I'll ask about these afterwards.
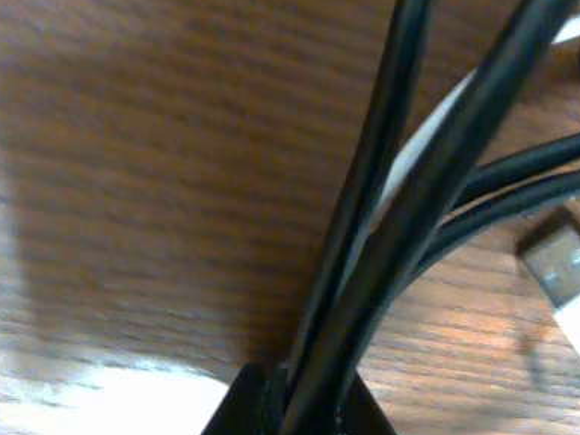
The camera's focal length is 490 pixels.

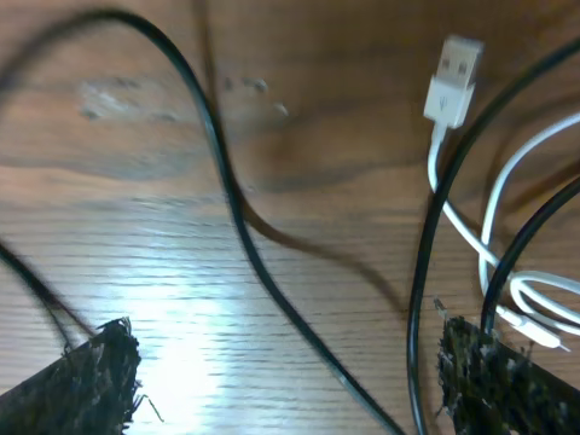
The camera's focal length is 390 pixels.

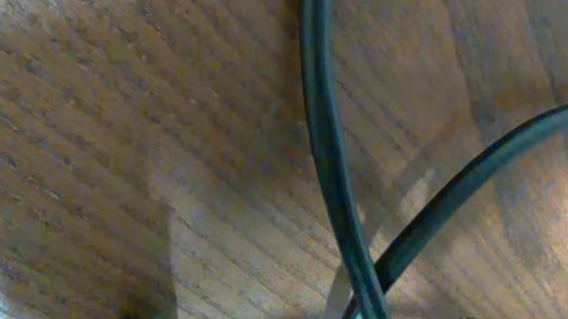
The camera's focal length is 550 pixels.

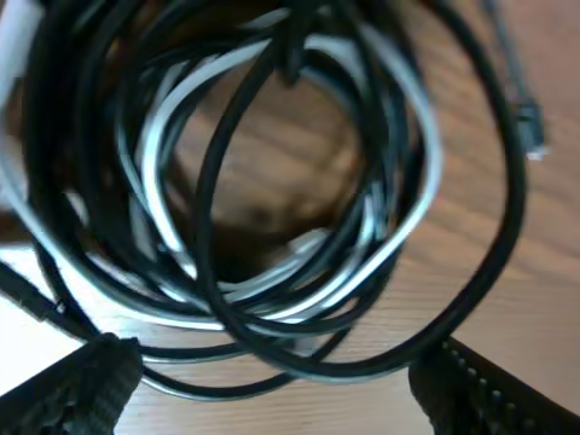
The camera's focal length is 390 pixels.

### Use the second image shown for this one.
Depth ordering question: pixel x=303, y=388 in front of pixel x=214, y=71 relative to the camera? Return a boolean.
false

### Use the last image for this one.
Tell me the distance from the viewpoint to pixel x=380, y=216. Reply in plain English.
In camera coordinates, pixel x=380, y=216 has a depth of 0.124 m.

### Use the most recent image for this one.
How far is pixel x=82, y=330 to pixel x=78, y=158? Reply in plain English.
The segment joining pixel x=82, y=330 and pixel x=78, y=158 has a length of 0.062 m.

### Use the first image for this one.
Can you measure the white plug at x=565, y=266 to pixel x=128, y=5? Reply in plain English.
Between the white plug at x=565, y=266 and pixel x=128, y=5, the distance is 0.094 m.

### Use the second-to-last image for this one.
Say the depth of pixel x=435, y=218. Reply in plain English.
Pixel x=435, y=218 appears at a camera distance of 0.105 m.

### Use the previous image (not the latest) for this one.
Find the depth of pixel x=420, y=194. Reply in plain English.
The camera is separated from pixel x=420, y=194 by 0.107 m.

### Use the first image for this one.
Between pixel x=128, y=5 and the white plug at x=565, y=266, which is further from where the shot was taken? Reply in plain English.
Between the white plug at x=565, y=266 and pixel x=128, y=5, the one lying at greater depth is the white plug at x=565, y=266.

